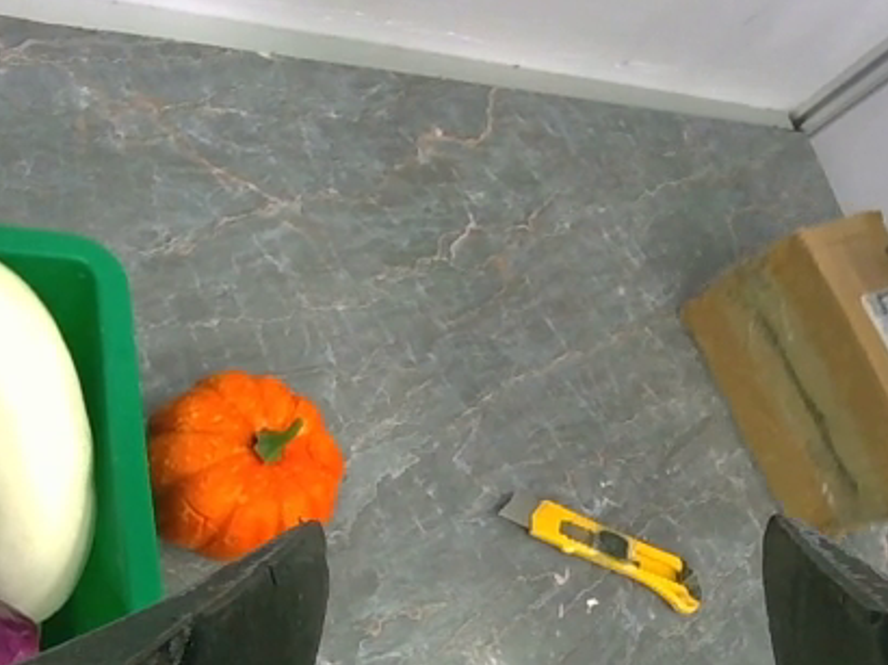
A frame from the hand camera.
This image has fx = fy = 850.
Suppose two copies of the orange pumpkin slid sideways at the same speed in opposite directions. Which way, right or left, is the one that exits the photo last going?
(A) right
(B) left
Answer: A
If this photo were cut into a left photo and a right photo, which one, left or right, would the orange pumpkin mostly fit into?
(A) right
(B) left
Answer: B
